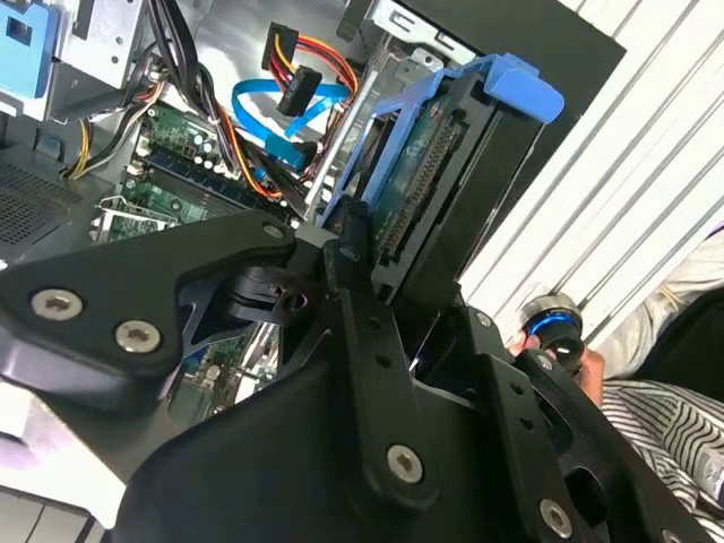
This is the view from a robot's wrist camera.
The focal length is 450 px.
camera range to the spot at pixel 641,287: 48.8 centimeters
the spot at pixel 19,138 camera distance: 39.7 centimeters
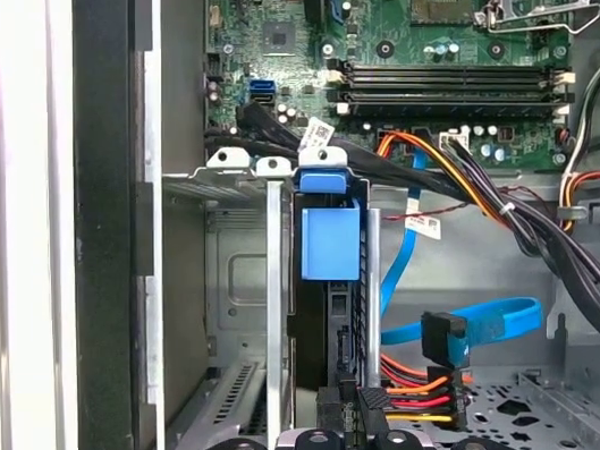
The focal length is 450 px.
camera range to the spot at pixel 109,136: 14.9 centimeters
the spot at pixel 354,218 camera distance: 16.3 centimeters
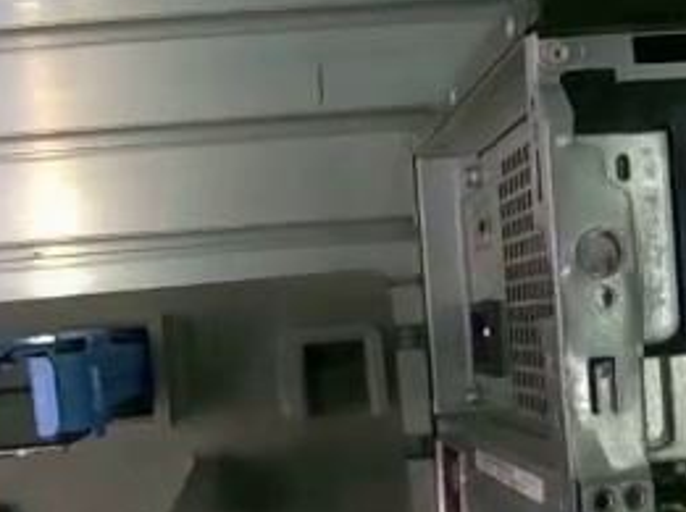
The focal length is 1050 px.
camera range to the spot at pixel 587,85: 21.8 centimeters
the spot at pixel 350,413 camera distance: 35.9 centimeters
